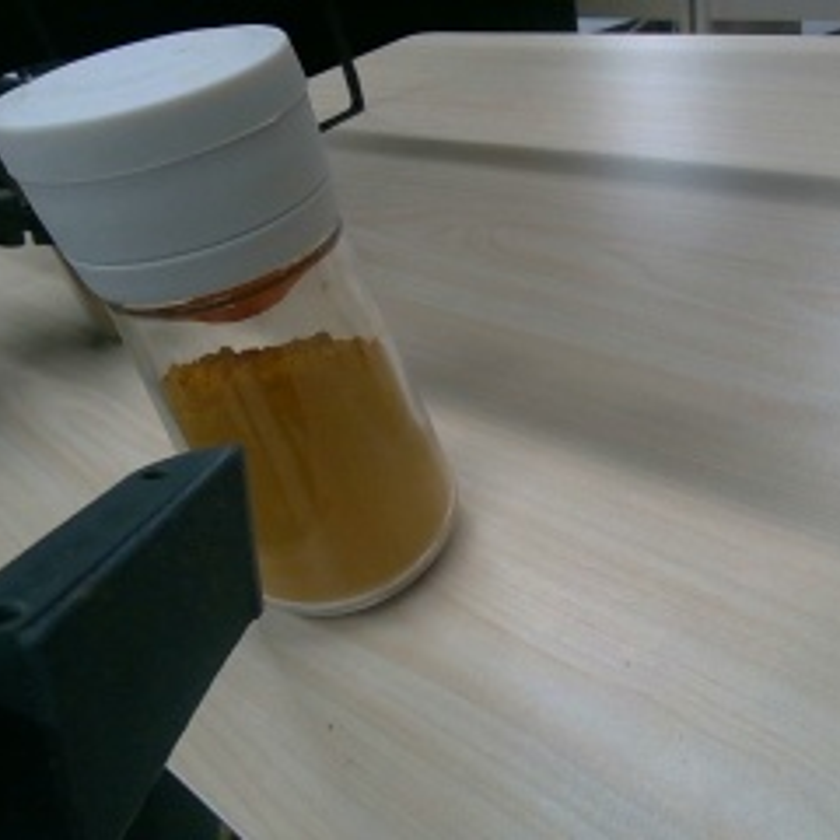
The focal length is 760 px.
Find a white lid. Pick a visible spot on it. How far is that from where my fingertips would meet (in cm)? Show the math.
Where the fingertips would meet: pixel (597, 478), depth: about 11.2 cm
White lid: pixel (155, 141), depth: about 10.9 cm
Forward = object depth - fingertip depth = 10.9 - 11.2 = -0.3 cm
Right of the fingertips: about -6.4 cm
Down from the fingertips: about -4.9 cm
Straight-line distance = sqrt(forward^2 + right^2 + down^2) = sqrt((-0.3)^2 + (-6.4)^2 + (-4.9)^2) = 8.1 cm
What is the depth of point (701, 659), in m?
0.158
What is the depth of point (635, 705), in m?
0.153
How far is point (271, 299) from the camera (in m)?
0.131
